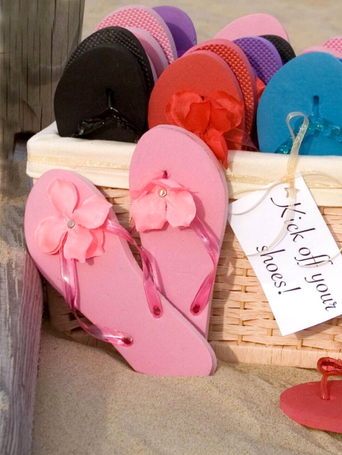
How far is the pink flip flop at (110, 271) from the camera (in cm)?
171.5
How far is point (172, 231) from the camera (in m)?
1.685
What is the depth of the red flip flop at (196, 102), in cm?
169.4
